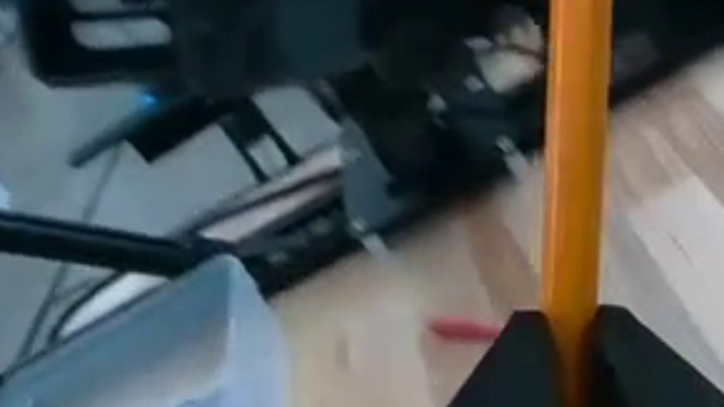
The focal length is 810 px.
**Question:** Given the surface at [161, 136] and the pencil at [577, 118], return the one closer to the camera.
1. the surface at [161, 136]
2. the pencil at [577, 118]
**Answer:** 2

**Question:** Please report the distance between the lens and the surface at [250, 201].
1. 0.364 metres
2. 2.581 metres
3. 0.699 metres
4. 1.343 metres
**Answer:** 3

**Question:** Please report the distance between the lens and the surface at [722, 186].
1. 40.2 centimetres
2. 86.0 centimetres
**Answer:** 1

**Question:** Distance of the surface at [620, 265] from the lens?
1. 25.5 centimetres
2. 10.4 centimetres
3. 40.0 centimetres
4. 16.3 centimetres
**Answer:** 3

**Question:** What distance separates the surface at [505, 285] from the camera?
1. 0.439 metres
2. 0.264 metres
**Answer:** 1

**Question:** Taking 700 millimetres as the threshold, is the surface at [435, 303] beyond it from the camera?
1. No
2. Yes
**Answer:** 1

